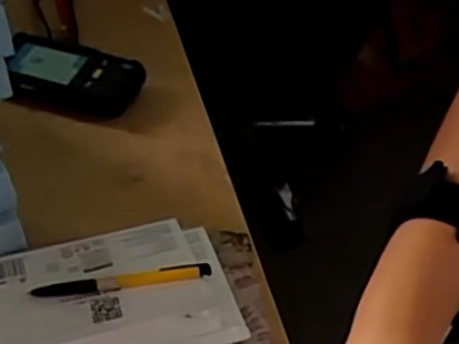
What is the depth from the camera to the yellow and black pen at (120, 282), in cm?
56.0
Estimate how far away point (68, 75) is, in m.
0.716
